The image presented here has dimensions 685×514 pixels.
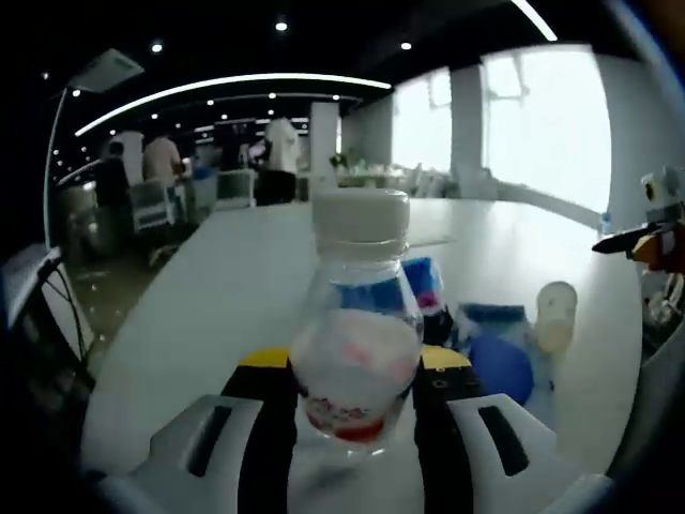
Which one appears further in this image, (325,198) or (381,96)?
(381,96)

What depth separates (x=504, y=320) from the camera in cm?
23.6

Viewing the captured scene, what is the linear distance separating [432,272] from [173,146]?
10.305 feet

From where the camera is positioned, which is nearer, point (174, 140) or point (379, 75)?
point (174, 140)

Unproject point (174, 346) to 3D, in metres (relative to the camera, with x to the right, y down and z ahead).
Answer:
(-0.212, 0.115, 0.193)

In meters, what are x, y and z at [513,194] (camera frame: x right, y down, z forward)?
(1.803, -0.625, 2.016)

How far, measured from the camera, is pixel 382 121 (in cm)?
450.7

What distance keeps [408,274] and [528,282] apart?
29.8 centimetres

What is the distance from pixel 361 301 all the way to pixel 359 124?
6.450 m

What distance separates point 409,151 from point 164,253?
4.244 metres

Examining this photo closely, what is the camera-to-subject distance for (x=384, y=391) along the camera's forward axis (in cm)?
7.2

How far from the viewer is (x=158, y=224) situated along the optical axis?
5.602 feet

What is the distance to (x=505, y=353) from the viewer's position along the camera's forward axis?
18.8 centimetres

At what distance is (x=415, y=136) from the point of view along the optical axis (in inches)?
142.60

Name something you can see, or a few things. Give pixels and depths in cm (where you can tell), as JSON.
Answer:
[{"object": "clear plastic bottle", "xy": [359, 322]}, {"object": "paper cup", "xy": [554, 314]}, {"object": "blue-and-white packet", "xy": [422, 284], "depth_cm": 26.0}]

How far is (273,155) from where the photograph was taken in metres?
2.284

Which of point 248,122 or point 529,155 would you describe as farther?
point 248,122

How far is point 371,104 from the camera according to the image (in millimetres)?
4789
